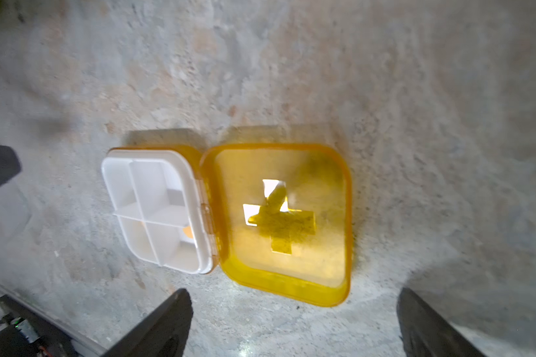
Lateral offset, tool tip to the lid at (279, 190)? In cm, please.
Left: 0.6 centimetres.
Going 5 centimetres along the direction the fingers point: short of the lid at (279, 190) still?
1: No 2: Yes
1
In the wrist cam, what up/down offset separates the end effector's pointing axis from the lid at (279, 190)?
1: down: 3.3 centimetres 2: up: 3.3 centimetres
2
